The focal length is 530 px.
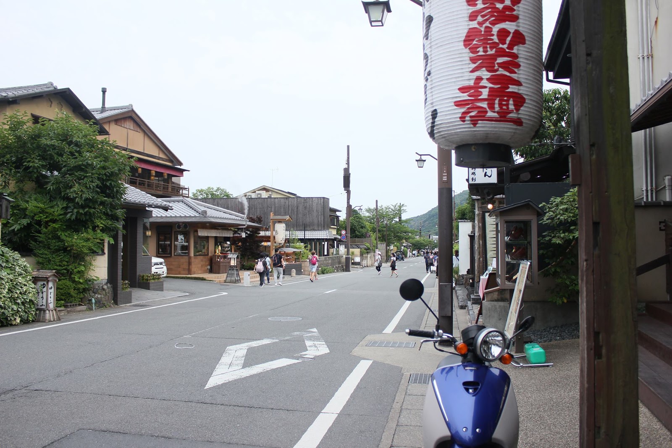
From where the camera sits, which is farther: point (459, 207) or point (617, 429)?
point (459, 207)

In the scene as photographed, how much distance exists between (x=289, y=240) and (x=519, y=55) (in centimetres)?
4614

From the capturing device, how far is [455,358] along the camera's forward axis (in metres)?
3.74

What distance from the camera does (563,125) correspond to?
16.9 metres

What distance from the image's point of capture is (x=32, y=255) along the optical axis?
47.1 ft

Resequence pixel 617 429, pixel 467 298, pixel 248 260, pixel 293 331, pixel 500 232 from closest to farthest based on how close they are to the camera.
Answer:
pixel 617 429
pixel 500 232
pixel 293 331
pixel 467 298
pixel 248 260

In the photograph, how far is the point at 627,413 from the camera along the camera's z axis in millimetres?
3250

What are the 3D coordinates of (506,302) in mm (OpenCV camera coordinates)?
(2959, 1365, 9172)

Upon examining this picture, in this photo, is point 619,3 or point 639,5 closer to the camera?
point 619,3

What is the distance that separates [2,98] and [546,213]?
1909 cm

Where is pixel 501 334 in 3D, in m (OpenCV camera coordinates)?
(1.05, 0.70, 3.36)

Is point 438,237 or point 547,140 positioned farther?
point 547,140

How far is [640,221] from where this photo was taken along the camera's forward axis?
868cm

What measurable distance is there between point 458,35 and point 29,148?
46.7 ft

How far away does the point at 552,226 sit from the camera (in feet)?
29.9

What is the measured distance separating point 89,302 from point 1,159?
15.3 feet

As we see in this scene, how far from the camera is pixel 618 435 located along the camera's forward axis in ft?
10.6

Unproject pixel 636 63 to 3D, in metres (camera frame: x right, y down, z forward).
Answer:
(5.91, -3.16, 10.41)

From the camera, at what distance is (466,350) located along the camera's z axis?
11.2 ft

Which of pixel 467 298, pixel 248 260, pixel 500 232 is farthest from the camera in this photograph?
pixel 248 260

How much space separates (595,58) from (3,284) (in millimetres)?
12239

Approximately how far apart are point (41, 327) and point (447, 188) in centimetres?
907

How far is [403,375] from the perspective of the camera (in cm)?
751
